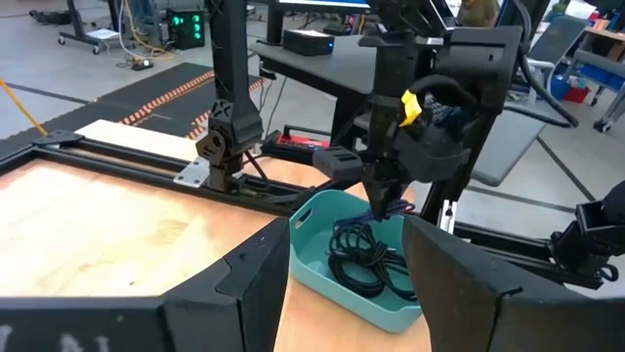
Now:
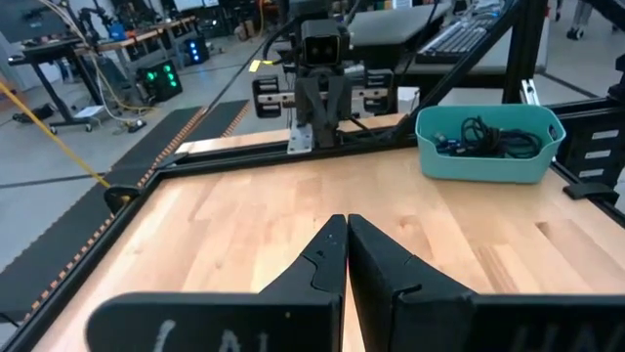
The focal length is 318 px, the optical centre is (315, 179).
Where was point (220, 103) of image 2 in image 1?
hidden
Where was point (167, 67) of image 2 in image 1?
[196, 17]
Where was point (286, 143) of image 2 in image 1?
[185, 166]
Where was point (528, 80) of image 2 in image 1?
[452, 201]
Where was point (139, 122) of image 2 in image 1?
[146, 62]
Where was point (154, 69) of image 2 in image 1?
[182, 15]
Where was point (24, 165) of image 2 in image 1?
[16, 65]
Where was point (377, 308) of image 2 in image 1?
on the gripper
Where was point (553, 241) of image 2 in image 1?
out of view
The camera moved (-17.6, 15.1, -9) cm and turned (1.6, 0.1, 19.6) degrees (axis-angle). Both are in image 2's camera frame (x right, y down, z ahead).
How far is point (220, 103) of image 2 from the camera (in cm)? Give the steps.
In image 1: hidden, so can't triangulate
Depth by eye: about 390.0 cm
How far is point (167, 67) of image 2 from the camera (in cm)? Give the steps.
In image 1: (196, 17)
Lens distortion: small
Corrected for the turn = (196, 17) rotated by (-1.6, -0.1, -19.6) degrees = (151, 76)
Disparity in x = 151 - 167 = -16 px
Pixels from centre = 151 - 315 = -164 px
Depth = (focal length * move right - pixels from centre * move ahead) / disparity = (318 * (-17.6) - (-164) * (-9)) / (-16) = (-5596.8 - 1476) / (-16) = -7072.8 / (-16) = 442.1 cm
